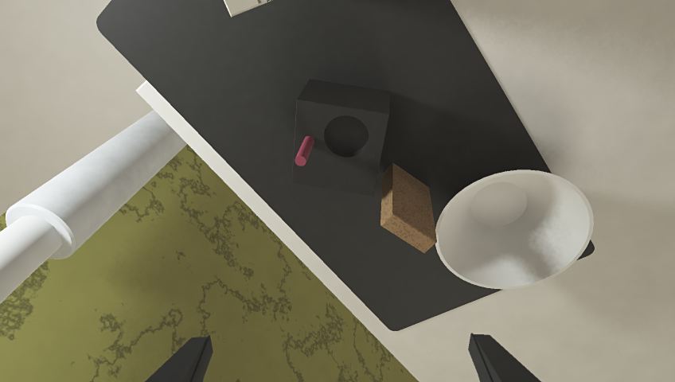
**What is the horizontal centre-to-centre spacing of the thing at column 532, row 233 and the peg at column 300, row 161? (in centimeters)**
21 centimeters

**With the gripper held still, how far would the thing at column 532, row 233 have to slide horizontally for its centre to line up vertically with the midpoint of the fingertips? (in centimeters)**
19 centimeters

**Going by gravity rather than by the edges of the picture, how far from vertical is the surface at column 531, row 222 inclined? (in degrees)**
37 deg

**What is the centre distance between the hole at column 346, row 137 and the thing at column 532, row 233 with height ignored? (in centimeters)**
18 centimeters

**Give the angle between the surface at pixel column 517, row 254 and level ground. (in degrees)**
53 deg

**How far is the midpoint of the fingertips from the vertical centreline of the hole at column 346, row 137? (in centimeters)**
4 centimeters

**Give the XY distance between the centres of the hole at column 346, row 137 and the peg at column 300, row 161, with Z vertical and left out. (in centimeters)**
3 centimeters

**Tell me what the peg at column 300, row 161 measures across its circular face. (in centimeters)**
1 centimeter

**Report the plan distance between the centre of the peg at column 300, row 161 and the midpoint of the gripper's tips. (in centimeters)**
6 centimeters

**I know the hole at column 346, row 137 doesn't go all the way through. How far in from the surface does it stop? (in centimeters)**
1 centimeter

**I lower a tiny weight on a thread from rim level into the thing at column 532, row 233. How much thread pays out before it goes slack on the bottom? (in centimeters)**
5 centimeters

